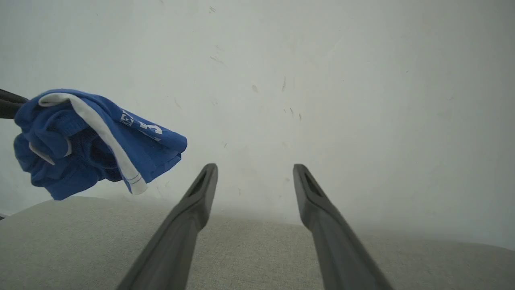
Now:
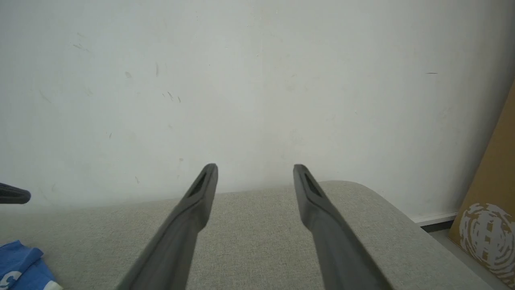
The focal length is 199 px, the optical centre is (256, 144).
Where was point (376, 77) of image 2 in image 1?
out of view
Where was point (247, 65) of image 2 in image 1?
[392, 83]
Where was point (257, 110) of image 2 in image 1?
[392, 138]
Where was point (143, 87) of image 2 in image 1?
[266, 101]
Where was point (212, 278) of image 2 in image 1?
out of view
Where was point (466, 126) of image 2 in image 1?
out of view
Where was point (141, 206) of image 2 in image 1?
[248, 228]
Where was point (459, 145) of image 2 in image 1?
out of view
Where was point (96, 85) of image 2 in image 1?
[223, 96]
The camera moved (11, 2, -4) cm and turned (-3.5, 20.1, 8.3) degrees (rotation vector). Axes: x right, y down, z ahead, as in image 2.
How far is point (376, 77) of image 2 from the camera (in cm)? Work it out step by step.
Match in image 1: out of view, so can't triangulate
Depth by eye ≈ 49.1 cm
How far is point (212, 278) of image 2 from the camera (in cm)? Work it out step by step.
Match in image 1: out of view, so can't triangulate
Depth by eye ≈ 23.9 cm
